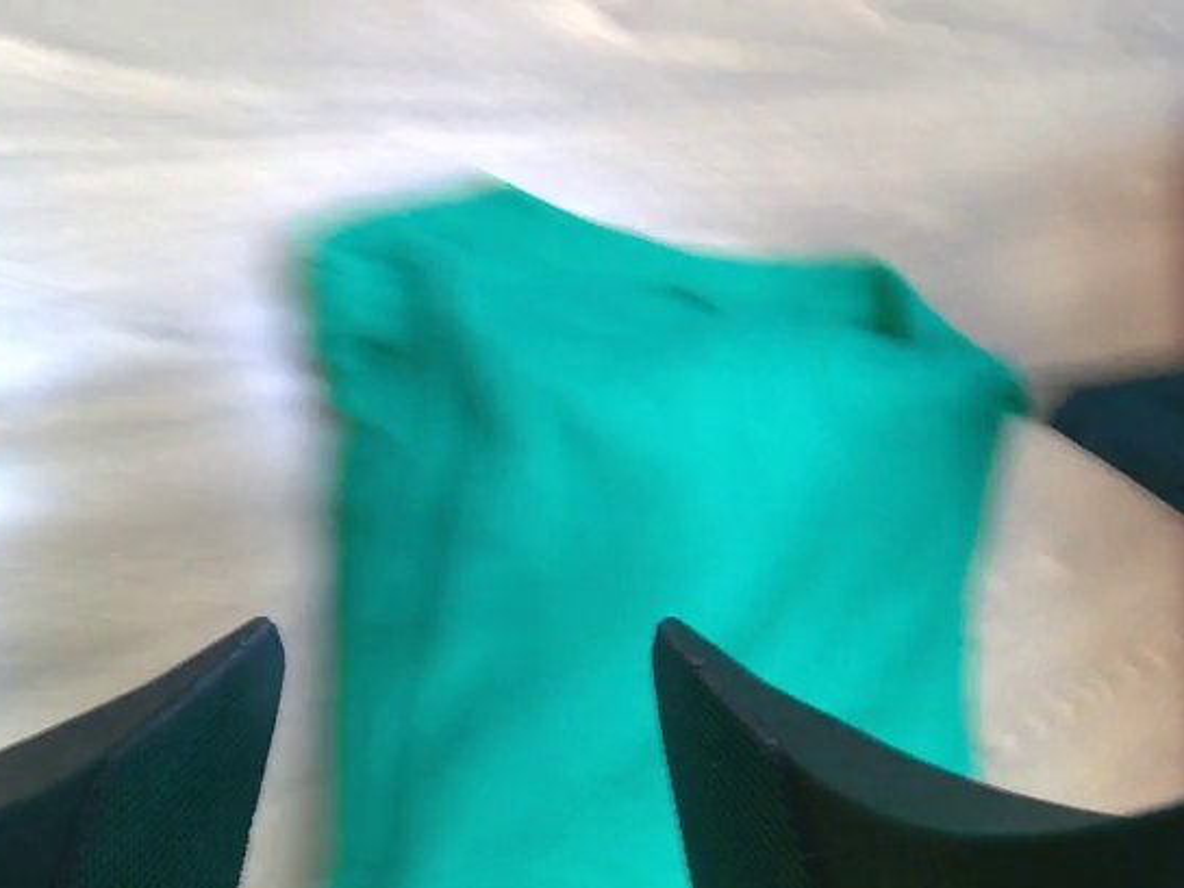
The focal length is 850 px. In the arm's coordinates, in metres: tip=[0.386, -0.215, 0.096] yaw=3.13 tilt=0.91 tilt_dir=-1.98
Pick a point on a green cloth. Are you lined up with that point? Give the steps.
Green cloth: at (611, 433)
Where the gripper would land, going straight down: (340, 588)
Offset right in the image ≈ 0.075 m
Offset up in the image ≈ 0.041 m
Image right, in the arm's axes = (cos(yaw), sin(yaw)) = (cos(3.13), sin(3.13)) = (-1.000, 0.012)
Image up, in the arm's axes = (-sin(yaw), cos(yaw)) = (-0.012, -1.000)
Move = offset right · image right + offset up · image up = 0.075 · (-1.000, 0.012) + 0.041 · (-0.012, -1.000) = (-0.075, -0.040) m
New position = tip + move = (0.386, -0.215) + (-0.075, -0.040) = (0.311, -0.255) m
Length of the move = √((-0.075)² + (-0.040)²) = 0.085 m
Lined up (within 0.02 m)? 0.085 ≥ 0.02, so no
